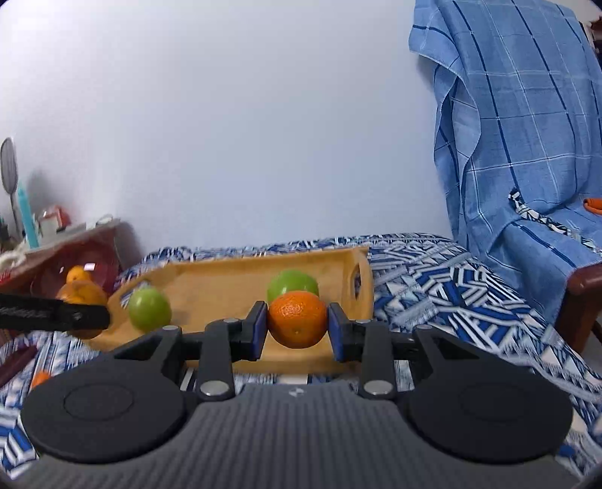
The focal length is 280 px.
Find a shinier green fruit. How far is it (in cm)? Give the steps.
Pixel: (287, 281)
Edges: (267, 288), (316, 281)
Apparent size = sqrt((316 - 267)^2 + (288 - 281)^2) = 49 px
True size: about 5.2 cm
Depth = focal length * true size / apparent size = 280 * 5.2 / 49 = 29.7 cm
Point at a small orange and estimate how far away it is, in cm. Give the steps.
Pixel: (297, 318)
Edges: (297, 290), (297, 348)
Apparent size = 348 - 290 = 58 px
True size: about 2.9 cm
Depth = focal length * true size / apparent size = 280 * 2.9 / 58 = 14.0 cm
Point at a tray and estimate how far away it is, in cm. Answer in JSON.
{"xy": [203, 292], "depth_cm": 40.5}
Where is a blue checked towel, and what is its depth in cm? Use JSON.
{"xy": [506, 77], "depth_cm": 43.7}
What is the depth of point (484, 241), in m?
0.500
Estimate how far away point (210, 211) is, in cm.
74.3
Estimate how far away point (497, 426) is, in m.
0.036
